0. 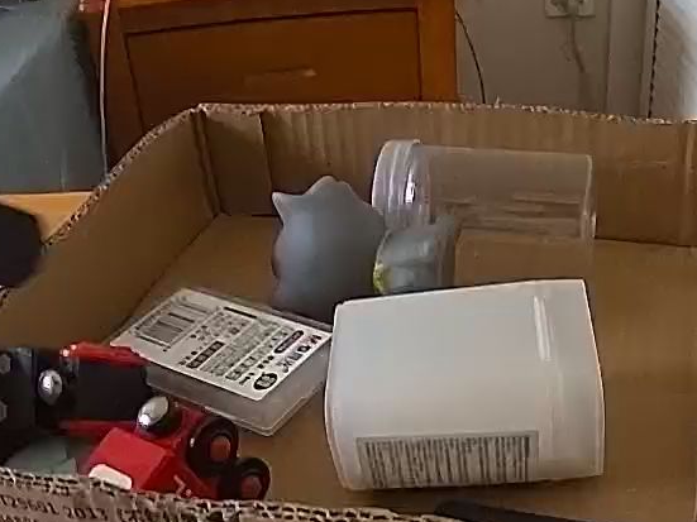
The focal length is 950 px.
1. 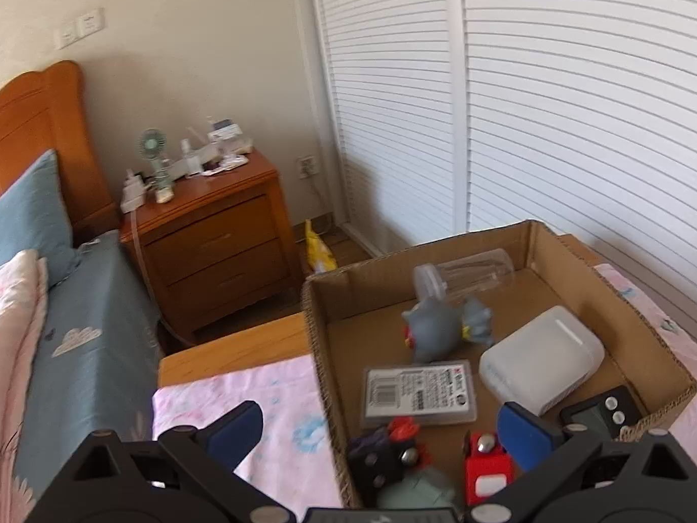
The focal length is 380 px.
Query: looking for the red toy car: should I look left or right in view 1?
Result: right
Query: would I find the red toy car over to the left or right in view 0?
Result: left
